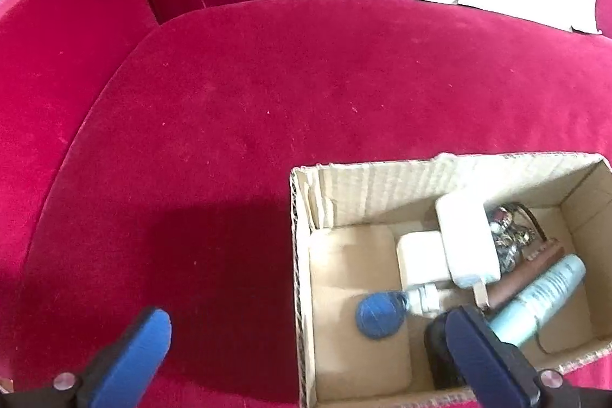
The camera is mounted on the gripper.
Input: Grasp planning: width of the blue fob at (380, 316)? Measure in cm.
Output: 3.1 cm
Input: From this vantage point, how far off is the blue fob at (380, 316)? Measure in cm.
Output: 18.7 cm
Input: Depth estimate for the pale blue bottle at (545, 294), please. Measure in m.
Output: 0.161 m
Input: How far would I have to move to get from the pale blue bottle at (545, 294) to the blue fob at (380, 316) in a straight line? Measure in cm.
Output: 10.7 cm
